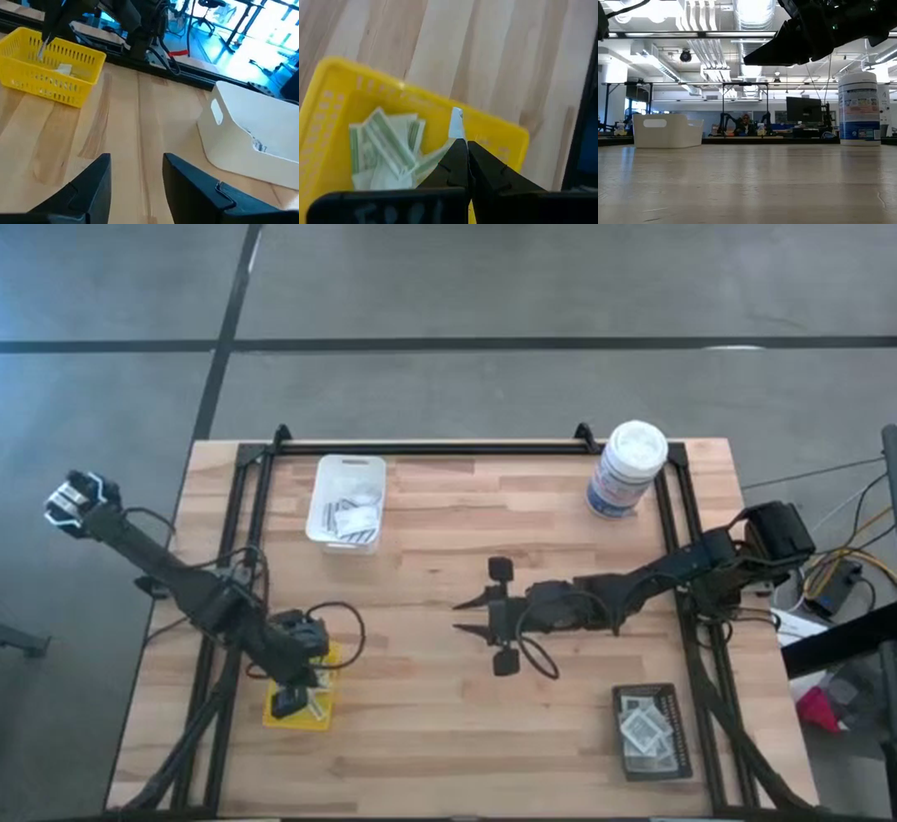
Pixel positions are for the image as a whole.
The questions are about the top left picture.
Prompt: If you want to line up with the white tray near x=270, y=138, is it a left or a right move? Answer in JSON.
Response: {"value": "right"}

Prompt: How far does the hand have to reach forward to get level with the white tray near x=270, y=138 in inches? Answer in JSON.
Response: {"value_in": 12.4}

